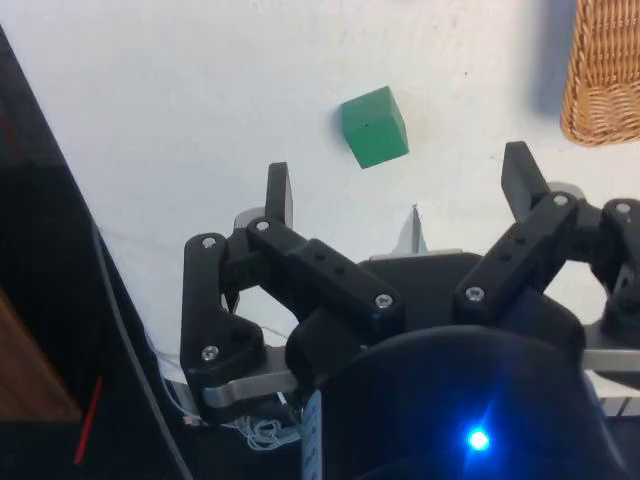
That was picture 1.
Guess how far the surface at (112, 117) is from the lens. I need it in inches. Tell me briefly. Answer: 24.6 inches from the camera.
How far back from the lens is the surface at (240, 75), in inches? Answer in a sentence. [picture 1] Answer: I'd estimate 23.0 inches.
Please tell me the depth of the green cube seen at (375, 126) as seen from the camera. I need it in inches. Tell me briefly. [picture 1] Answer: Close to 22.2 inches.
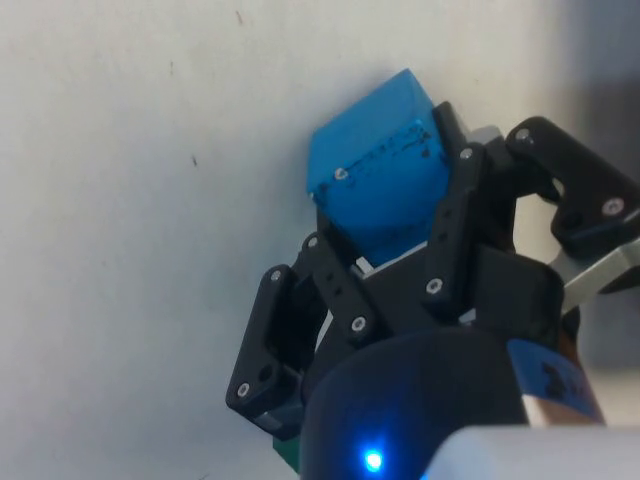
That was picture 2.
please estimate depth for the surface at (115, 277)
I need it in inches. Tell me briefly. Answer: Roughly 12.9 inches from the viewpoint.
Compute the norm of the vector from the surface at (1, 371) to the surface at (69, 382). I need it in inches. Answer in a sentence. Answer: That's roughly 1.5 inches.
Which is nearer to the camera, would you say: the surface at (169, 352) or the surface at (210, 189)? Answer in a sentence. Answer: I'd say the surface at (210, 189).
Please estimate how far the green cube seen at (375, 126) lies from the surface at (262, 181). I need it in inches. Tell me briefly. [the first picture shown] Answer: Best guess: 6.7 inches.
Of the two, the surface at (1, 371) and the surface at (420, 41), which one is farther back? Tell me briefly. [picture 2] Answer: Looks like the surface at (1, 371).
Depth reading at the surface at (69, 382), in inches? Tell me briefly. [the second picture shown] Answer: Estimated at 14.6 inches.
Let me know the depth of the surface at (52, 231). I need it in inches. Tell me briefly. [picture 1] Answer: Approximately 61.4 inches.
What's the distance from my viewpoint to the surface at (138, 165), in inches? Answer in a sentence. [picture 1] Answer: It's about 26.3 inches away.
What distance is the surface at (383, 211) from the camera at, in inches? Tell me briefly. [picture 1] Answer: About 27.9 inches from the camera.
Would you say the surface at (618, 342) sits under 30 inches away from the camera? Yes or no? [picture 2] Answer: Yes.
